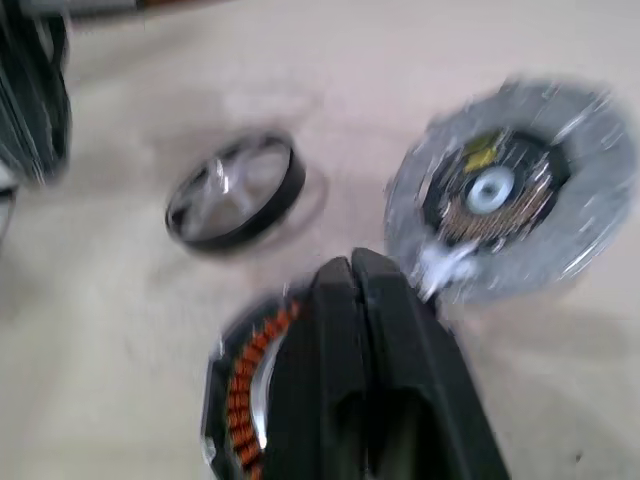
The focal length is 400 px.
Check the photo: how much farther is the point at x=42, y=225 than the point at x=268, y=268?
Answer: 48 mm
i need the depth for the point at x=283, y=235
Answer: 218 mm
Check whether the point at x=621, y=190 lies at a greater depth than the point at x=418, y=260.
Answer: no
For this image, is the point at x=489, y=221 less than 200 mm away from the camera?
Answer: yes
